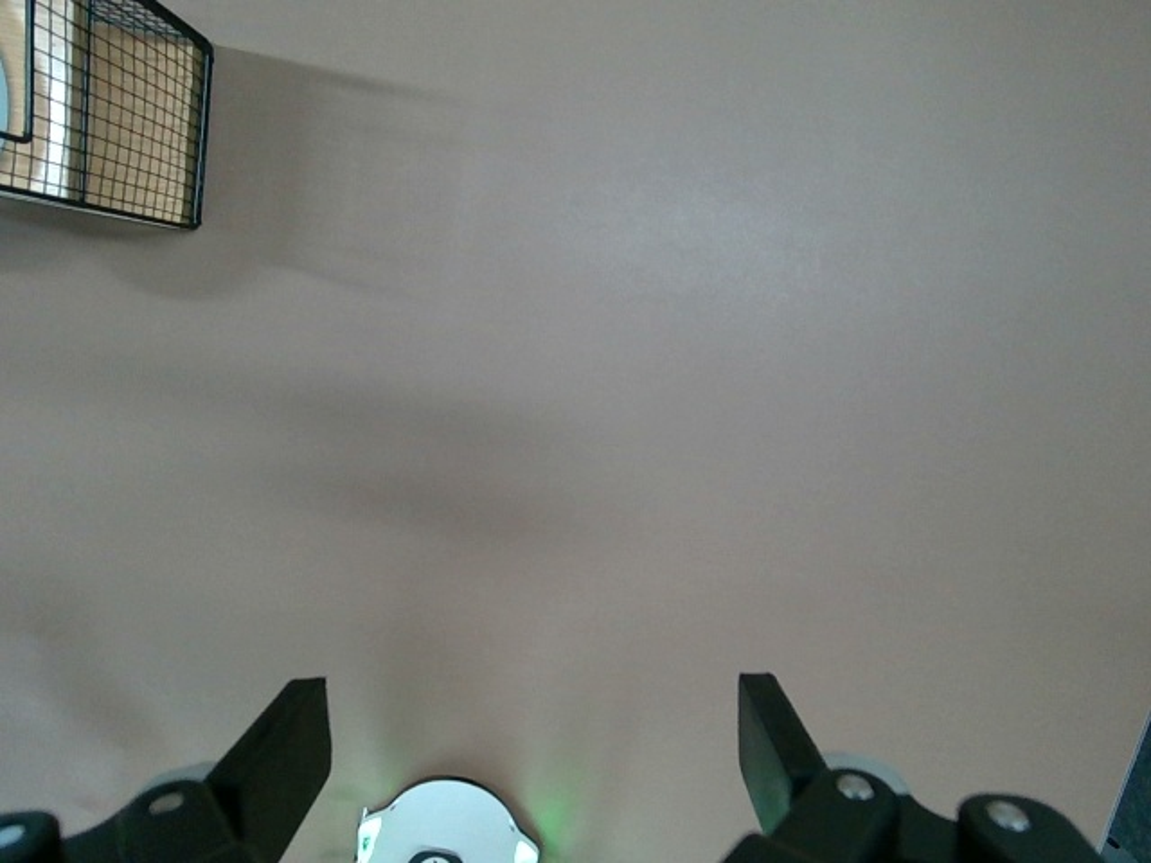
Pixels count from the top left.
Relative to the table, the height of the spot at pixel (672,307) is 0 mm.
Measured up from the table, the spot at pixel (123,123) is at 108 mm.
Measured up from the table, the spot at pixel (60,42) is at 169 mm.
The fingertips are 485 mm off the table.
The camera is 635 mm above the table.
